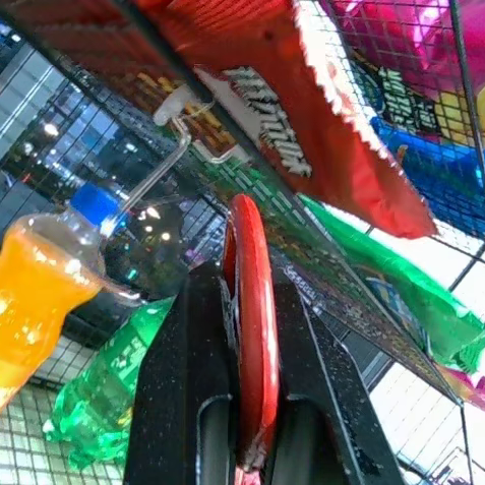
Q: Can u tell how long the red bottle opener located at (254, 325) is
[cm]
A: 4.4 cm.
Q: For this image, determine the depth of the red bottle opener located at (254, 325). [cm]
A: 6.1 cm.
